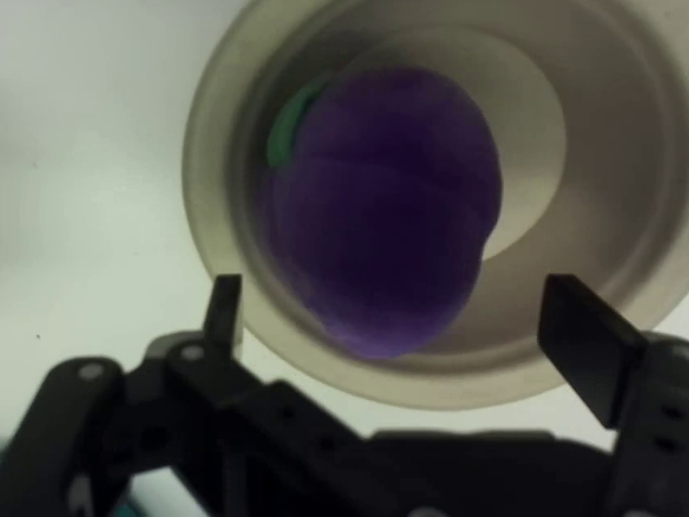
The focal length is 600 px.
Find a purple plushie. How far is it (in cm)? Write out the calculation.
Pixel: (383, 193)
Edge pixels: (291, 150), (479, 263)
Apparent size = sqrt((479 - 291)**2 + (263 - 150)**2) = 219 px
True size ~ 5.7 cm
Distance from the camera = focal length * true size / apparent size = 600 * 5.7 / 219 = 15.6 cm
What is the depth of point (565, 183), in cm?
20.4
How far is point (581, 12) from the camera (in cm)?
15.9
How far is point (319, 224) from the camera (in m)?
0.150
